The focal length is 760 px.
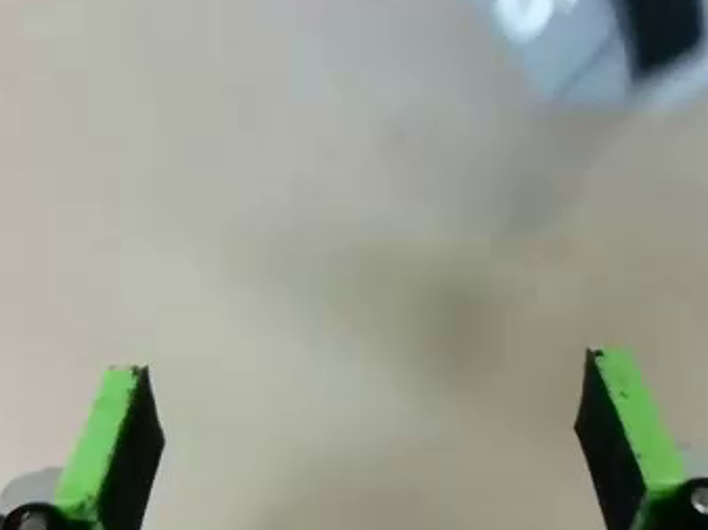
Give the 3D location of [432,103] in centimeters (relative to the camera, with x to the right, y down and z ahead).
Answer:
(3.1, -6.2, 29.0)

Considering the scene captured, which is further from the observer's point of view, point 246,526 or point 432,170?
point 246,526

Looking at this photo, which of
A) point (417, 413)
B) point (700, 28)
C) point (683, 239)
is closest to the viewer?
point (700, 28)

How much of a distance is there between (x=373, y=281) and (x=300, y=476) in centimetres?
10.1

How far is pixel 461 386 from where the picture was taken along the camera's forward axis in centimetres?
31.8

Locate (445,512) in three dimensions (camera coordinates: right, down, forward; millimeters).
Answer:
(42, 113, 336)

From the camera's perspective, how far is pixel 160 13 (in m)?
0.30

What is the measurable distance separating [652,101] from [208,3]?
18.2 cm

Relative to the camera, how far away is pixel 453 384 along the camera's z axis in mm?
318

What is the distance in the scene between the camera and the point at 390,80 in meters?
0.29

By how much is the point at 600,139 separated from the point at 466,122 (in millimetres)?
53

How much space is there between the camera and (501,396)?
317mm

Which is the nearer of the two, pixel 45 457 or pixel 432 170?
pixel 432 170

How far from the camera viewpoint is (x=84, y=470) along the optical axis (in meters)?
0.11

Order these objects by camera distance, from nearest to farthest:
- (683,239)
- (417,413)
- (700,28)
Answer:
(700,28), (683,239), (417,413)

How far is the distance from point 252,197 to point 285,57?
0.06 meters

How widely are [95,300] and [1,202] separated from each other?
0.216 feet

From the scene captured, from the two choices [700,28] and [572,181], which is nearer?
[700,28]

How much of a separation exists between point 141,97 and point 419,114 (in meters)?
0.12

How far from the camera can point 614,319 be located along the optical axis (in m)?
0.30

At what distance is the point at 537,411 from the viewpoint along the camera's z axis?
31.6 cm

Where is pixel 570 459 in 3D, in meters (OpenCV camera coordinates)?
(0.095, 0.087, 0.320)

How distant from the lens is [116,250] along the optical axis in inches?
12.90
